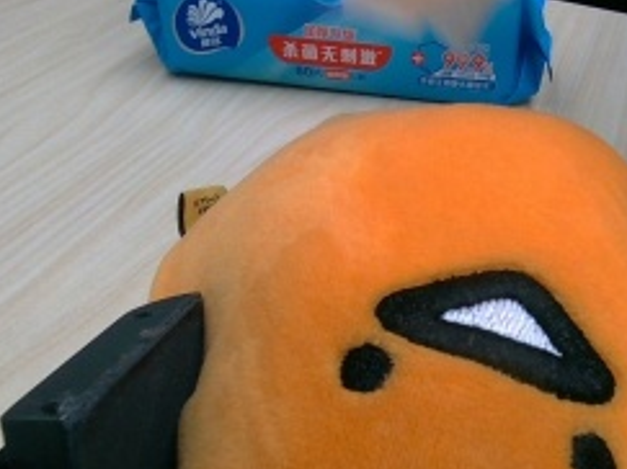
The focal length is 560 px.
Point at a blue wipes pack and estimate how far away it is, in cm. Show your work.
Location: (269, 29)
Endpoints: (150, 33), (550, 41)
Size in pixels = √((550 - 150)² + (41 - 33)²) = 400 px
Real size ≈ 20.3 cm
Depth = focal length · real size / size in pixels = 560 · 20.3 / 400 = 28.4 cm
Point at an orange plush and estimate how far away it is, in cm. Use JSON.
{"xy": [452, 434], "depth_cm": 7.2}
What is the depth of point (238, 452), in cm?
7.5
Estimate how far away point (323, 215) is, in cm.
8.3
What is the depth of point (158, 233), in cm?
21.8
